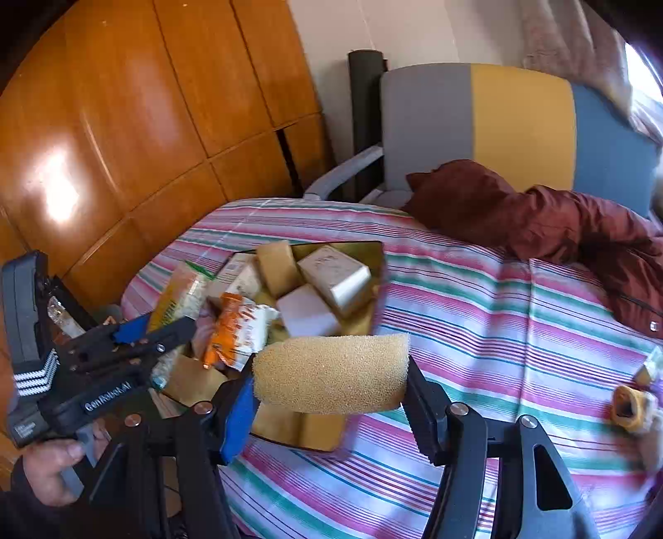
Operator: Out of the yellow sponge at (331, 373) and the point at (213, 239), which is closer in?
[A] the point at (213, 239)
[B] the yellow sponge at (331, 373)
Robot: [B] the yellow sponge at (331, 373)
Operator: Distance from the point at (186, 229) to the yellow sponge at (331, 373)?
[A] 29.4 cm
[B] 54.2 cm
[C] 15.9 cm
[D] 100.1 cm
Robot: [D] 100.1 cm
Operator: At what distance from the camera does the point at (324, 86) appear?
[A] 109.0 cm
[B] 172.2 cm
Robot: [A] 109.0 cm
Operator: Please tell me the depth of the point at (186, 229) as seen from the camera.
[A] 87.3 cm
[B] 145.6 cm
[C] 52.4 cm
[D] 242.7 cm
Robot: [A] 87.3 cm
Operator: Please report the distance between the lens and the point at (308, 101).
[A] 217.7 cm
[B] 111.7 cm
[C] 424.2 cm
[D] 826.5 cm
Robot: [B] 111.7 cm
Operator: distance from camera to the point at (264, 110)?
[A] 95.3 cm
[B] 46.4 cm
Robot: [A] 95.3 cm
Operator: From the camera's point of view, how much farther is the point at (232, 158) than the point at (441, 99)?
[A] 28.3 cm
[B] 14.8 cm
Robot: [A] 28.3 cm
